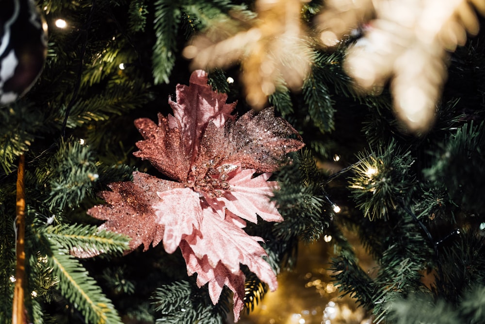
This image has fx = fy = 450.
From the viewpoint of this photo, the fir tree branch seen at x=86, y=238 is 38.6 centimeters away.
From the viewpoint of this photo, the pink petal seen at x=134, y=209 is 41.1 centimeters away.
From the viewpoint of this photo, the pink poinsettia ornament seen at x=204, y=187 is 42.4 centimeters away.
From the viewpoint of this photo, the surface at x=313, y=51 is 42.8 centimeters away.
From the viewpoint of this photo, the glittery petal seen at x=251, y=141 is 43.2 centimeters away.
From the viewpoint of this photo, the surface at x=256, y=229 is 48.6 centimeters away.
